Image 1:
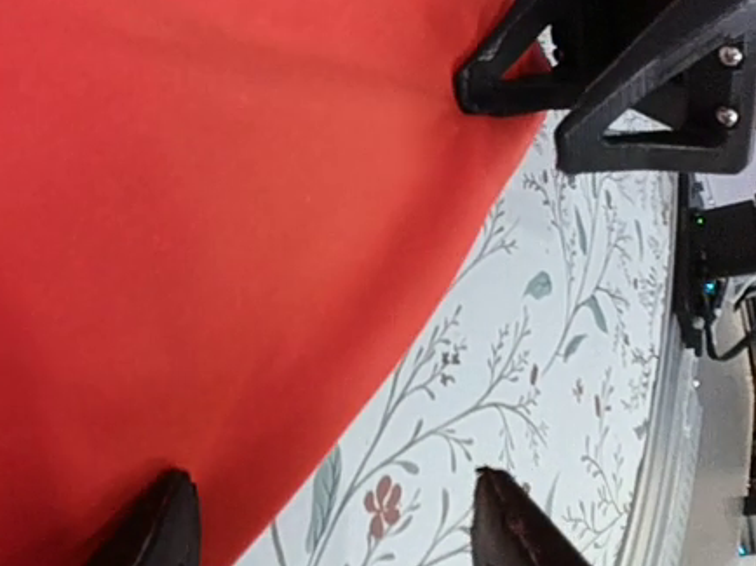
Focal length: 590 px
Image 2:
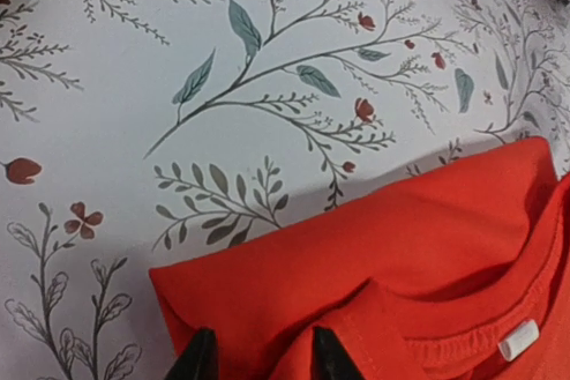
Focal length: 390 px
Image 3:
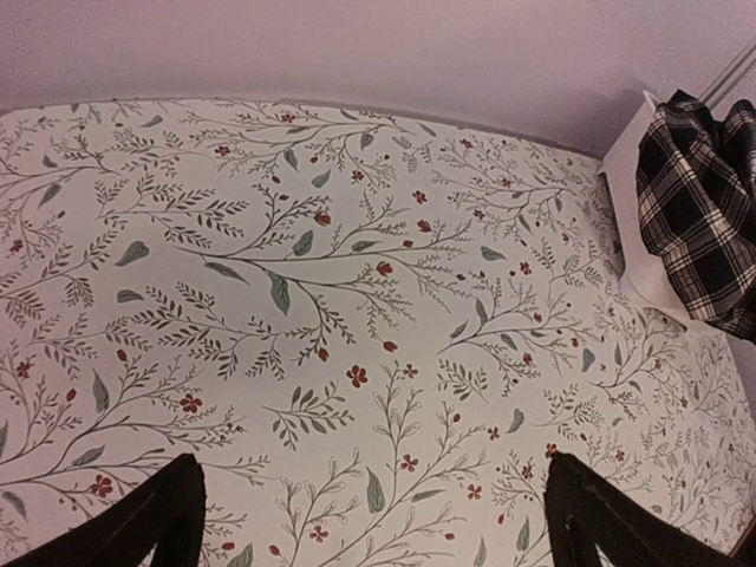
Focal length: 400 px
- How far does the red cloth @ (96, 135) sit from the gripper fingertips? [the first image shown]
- 7.4 cm.
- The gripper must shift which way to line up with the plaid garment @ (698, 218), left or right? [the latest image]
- Right.
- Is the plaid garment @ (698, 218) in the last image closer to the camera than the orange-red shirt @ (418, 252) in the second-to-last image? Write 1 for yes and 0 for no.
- 0
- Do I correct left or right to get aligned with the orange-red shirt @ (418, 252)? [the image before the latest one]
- Right.
